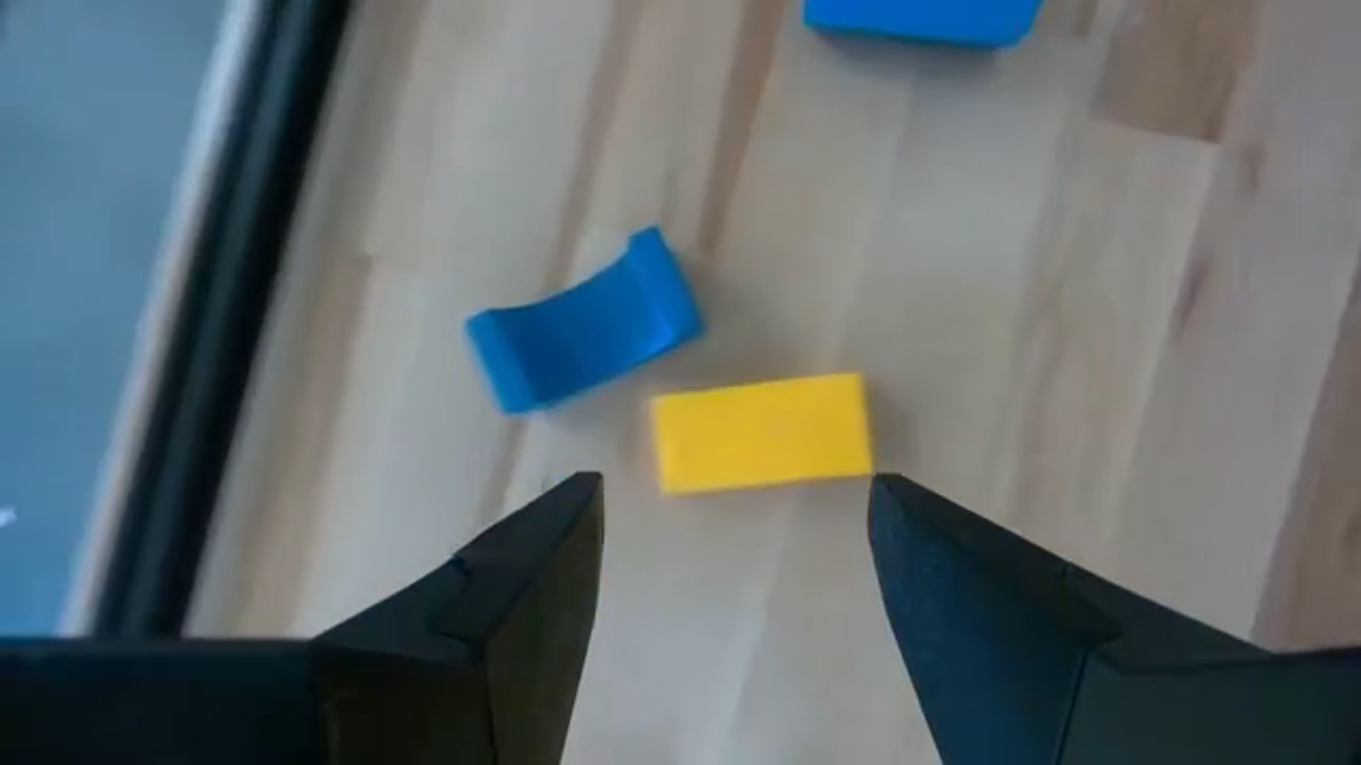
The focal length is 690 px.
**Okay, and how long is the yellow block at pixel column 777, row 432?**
Approximately 6.0 centimetres

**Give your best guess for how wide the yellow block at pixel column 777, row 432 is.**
Approximately 2.9 centimetres

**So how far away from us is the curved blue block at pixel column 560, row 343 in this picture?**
Approximately 20.9 centimetres

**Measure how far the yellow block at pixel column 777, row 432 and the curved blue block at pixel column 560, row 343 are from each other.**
Approximately 7.0 centimetres

